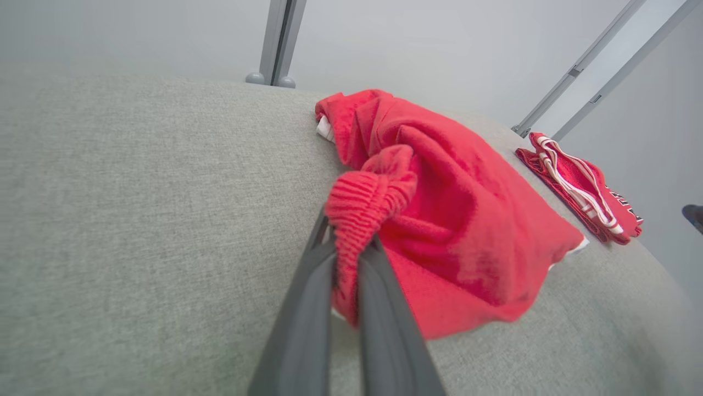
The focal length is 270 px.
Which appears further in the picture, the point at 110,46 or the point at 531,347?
the point at 110,46

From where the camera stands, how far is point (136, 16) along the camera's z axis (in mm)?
417

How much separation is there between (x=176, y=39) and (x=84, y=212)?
464 mm

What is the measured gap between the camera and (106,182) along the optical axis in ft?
0.484

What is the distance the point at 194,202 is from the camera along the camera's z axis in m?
0.157

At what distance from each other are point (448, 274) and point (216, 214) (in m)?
0.131

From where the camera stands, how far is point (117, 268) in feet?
0.395

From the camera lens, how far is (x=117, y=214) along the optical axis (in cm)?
13.7

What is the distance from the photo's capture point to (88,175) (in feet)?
0.481

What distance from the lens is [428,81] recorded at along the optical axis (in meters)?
0.768

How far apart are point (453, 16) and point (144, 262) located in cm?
77.2

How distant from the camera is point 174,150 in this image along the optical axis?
0.592ft

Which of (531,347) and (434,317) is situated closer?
(434,317)

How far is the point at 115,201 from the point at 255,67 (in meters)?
0.493

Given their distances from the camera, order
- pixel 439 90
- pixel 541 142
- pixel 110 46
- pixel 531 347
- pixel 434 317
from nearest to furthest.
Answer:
pixel 434 317 < pixel 531 347 < pixel 541 142 < pixel 110 46 < pixel 439 90

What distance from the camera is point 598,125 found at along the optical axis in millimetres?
925

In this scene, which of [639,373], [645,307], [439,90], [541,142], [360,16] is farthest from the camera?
[439,90]

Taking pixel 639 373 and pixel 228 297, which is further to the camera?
pixel 639 373

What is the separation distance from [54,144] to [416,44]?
27.47 inches

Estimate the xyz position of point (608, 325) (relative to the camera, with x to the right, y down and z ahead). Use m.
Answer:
(0.225, 0.120, 0.224)

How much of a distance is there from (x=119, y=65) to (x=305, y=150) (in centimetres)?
47.0

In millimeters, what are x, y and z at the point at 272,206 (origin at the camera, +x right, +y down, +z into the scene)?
(-51, 12, 175)

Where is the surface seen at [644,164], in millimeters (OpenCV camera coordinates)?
(949, -76, 827)
